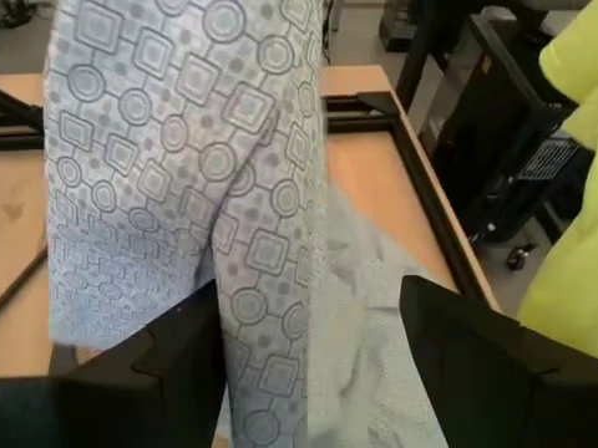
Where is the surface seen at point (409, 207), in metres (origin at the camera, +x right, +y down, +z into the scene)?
(0.157, -0.024, 0.581)

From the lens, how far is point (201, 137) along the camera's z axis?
7.9 centimetres

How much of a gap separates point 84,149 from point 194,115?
0.101 ft

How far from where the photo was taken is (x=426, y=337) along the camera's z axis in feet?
0.30

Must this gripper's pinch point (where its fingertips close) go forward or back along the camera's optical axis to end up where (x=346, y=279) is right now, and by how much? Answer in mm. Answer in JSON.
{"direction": "forward", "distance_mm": 365}

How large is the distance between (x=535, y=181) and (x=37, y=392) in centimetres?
134.5

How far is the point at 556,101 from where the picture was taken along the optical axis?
3.250ft

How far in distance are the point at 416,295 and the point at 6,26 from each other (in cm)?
282.3

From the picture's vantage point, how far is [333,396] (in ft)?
1.30

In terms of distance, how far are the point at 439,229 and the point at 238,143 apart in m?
0.51

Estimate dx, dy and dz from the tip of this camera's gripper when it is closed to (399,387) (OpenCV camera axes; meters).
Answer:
(0.095, 0.147, 0.300)

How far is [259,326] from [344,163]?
556 mm

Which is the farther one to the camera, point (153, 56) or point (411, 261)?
point (411, 261)

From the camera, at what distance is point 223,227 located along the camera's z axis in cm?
8.1

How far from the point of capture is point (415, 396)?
0.41 meters

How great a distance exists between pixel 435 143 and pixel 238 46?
1495 millimetres

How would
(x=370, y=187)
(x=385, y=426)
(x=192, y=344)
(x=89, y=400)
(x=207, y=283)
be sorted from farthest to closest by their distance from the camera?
(x=370, y=187) > (x=385, y=426) > (x=207, y=283) > (x=192, y=344) > (x=89, y=400)

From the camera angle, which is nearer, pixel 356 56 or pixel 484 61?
pixel 484 61

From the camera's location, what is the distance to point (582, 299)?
0.43 metres

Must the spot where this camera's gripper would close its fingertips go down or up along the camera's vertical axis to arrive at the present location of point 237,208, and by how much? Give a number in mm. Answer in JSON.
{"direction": "up", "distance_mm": 22}

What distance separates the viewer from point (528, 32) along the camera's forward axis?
117.9cm

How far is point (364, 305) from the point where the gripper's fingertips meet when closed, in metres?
0.36

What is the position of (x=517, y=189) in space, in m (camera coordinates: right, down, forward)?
(0.641, -0.101, 1.202)

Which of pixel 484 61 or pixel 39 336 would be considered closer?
pixel 39 336

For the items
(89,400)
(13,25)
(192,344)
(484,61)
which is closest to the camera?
(89,400)

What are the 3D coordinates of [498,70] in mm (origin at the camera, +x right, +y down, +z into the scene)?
(535, -412, 1092)

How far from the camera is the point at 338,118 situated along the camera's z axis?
2.194ft
